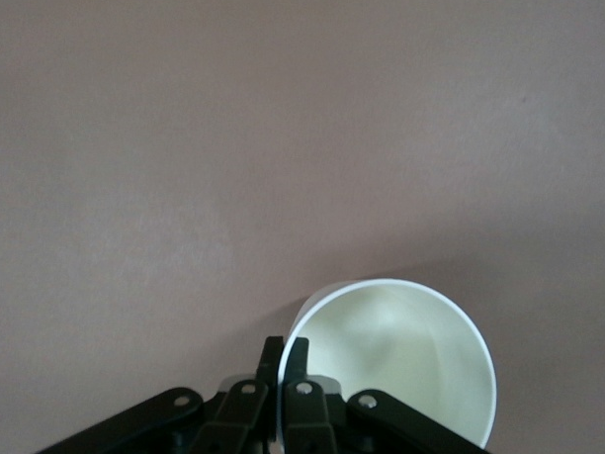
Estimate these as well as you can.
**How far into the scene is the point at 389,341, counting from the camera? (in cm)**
around 20.0 cm

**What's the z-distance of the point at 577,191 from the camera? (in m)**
around 0.233 m

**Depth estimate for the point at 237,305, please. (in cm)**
around 23.0 cm

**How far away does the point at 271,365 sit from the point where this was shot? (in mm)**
around 136 mm

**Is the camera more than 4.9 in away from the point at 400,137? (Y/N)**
Y

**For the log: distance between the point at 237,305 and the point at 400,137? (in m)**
around 0.143 m

